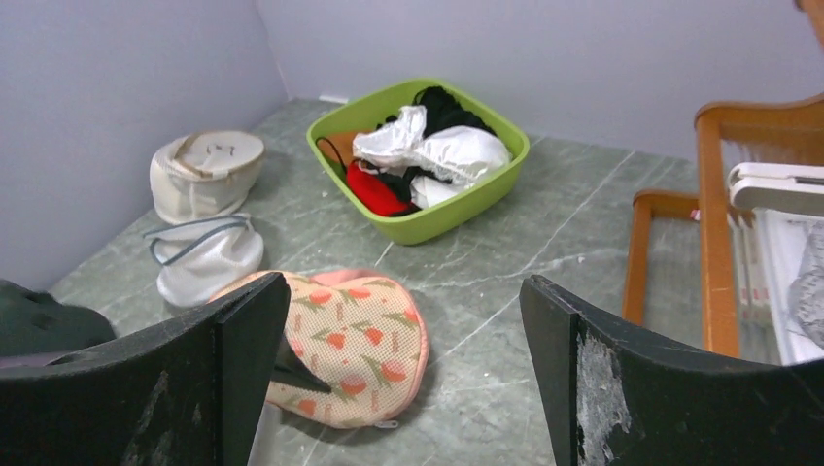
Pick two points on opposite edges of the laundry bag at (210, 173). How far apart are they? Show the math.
Physical size ≈ 18.1 cm
Edge pixels: (151, 185), (261, 164)
Apparent size = √((261 - 151)² + (185 - 164)²) = 112 px
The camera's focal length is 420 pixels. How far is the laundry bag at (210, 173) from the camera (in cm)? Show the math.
Distance = focal length · physical size / apparent size = 420 · 18.1 / 112 = 67.9 cm
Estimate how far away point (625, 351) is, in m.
0.076
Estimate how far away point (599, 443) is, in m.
0.085
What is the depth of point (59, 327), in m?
0.215
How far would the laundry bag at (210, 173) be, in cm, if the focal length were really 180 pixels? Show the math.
Distance = focal length · physical size / apparent size = 180 · 18.1 / 112 = 29.1 cm
